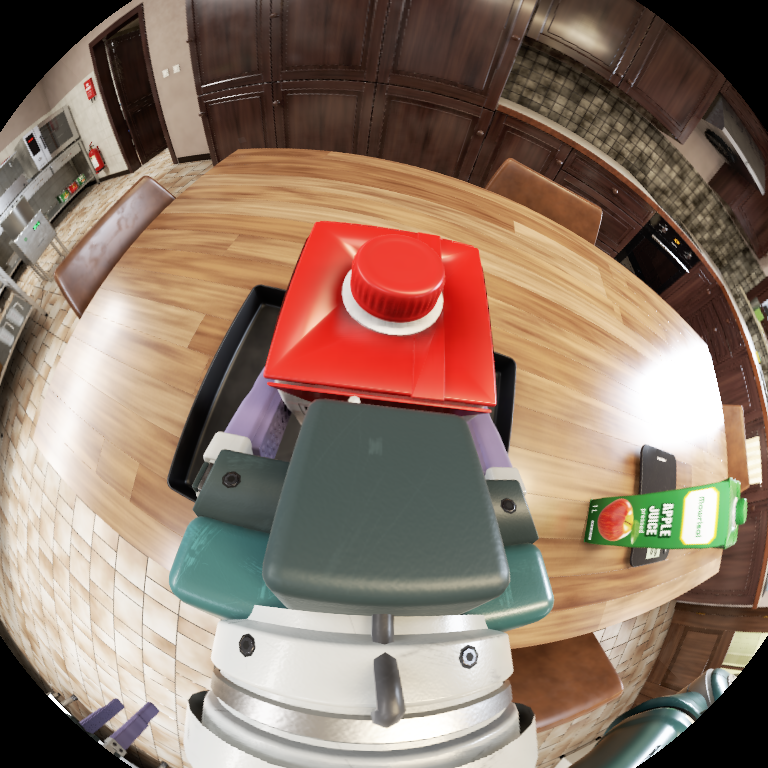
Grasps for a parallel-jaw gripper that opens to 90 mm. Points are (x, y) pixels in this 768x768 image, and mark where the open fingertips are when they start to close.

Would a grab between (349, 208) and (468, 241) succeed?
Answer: No

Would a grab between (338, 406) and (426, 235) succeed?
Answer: No

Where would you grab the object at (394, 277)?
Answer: [[317, 273], [469, 308]]

